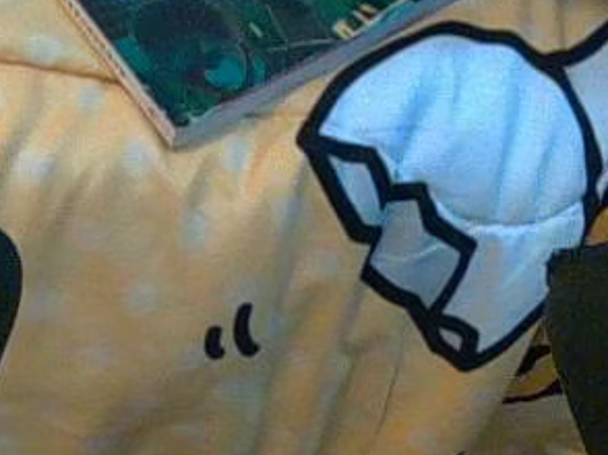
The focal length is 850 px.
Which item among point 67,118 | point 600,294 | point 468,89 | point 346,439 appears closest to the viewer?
point 600,294

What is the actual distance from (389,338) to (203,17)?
12.5 centimetres

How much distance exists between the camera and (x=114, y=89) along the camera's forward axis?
0.242 metres

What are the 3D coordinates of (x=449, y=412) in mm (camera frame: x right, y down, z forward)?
(52, 67, 317)

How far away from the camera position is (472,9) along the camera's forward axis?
0.939 feet

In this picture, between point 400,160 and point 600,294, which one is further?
point 400,160

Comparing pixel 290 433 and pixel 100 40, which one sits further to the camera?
pixel 290 433

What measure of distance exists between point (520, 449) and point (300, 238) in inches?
8.88

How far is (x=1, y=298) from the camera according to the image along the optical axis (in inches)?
3.65

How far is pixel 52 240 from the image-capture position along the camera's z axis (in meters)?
0.236

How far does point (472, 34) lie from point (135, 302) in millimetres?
140

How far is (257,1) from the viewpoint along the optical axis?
26.4cm

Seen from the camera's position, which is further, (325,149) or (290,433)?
(290,433)

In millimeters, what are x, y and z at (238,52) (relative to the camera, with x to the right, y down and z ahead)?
(-20, -53, 254)

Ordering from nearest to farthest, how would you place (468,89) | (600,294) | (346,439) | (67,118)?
(600,294), (67,118), (468,89), (346,439)

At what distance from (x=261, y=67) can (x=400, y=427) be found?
0.489 feet

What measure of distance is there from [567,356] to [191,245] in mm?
162

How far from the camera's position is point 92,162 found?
0.772 feet

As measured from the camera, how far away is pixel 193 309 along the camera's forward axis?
25.6 cm

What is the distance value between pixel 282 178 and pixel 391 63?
54 millimetres

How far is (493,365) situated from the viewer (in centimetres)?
30.5

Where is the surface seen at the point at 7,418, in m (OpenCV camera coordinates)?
(-0.096, 0.062, 0.267)

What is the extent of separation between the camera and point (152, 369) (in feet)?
0.868
